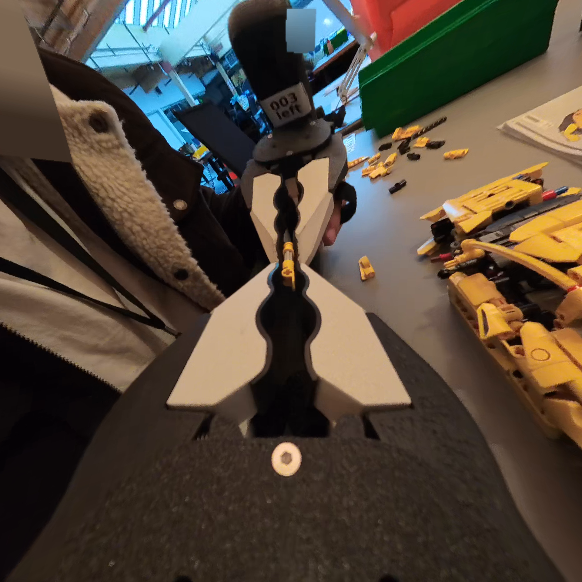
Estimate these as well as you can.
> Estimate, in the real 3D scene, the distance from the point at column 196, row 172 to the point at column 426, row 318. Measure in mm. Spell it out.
Three hundred eleven millimetres.
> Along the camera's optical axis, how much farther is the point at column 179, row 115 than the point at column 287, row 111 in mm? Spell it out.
Seven hundred forty-five millimetres.
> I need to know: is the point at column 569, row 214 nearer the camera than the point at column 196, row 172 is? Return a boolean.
True
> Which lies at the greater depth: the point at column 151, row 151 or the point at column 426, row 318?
The point at column 151, row 151.
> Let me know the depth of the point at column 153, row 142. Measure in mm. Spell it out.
Two hundred ninety millimetres.
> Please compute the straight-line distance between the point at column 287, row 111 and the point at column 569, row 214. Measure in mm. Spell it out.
Two hundred ten millimetres.
